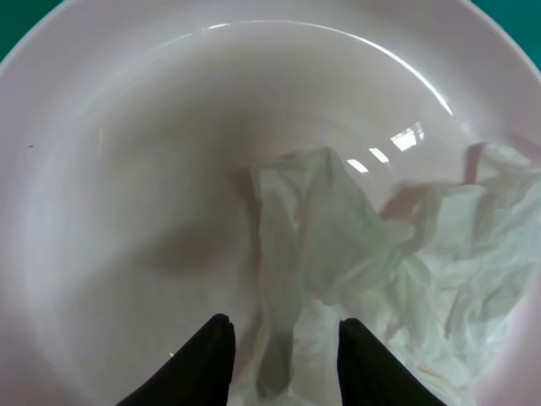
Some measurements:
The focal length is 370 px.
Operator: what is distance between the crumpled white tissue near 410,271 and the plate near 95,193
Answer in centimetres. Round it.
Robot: Roughly 10cm in a straight line.
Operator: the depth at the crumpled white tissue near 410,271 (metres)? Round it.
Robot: About 0.11m from the camera.
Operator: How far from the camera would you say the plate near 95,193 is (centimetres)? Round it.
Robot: 12cm.
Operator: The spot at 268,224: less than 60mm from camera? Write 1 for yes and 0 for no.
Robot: 0
